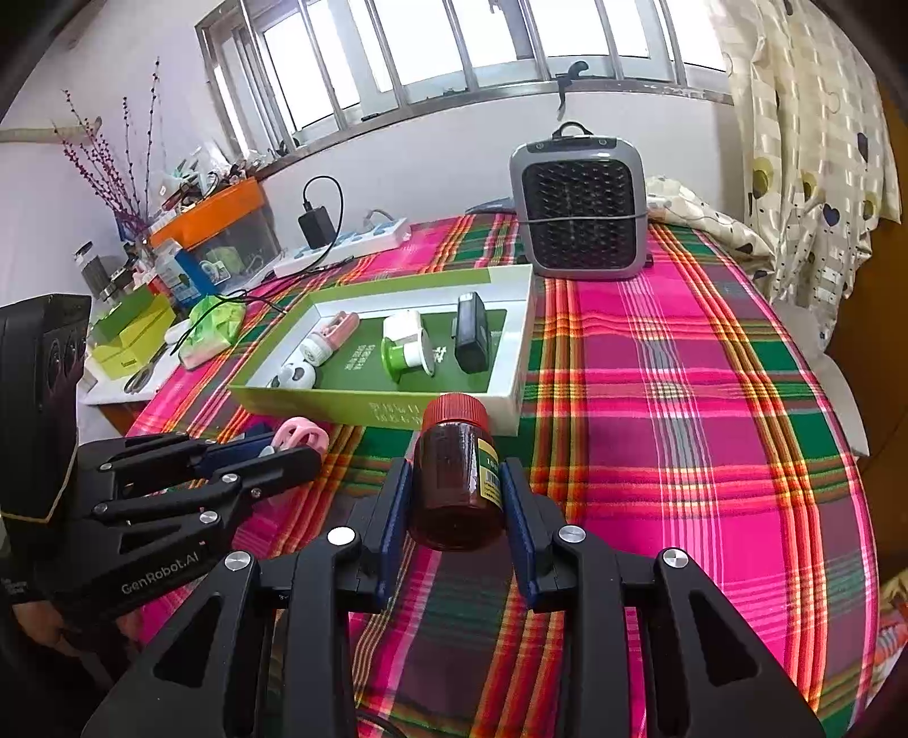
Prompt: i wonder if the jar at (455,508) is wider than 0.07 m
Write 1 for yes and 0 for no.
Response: 0

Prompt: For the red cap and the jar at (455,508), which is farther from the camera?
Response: The red cap.

